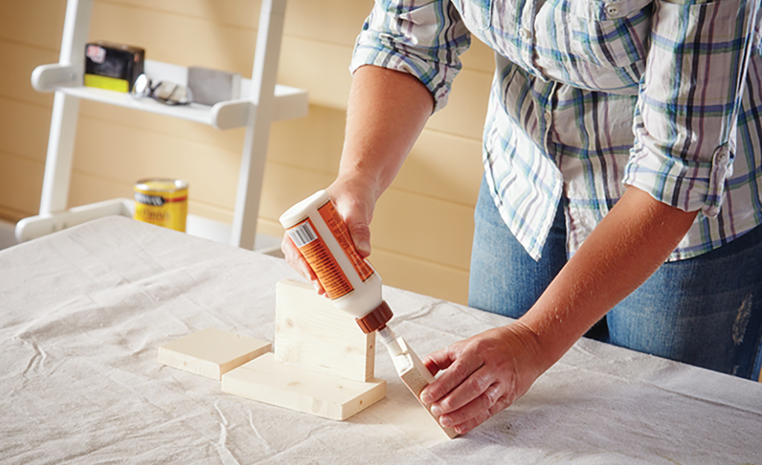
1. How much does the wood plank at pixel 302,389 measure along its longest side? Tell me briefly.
Maybe 0.21 meters.
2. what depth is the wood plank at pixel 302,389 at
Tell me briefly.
Around 1.50 meters.
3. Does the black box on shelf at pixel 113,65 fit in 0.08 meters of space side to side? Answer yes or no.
no
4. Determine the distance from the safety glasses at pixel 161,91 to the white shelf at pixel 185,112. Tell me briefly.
I'd say 0.09 meters.
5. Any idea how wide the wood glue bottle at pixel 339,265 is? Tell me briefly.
Approximately 0.06 meters.
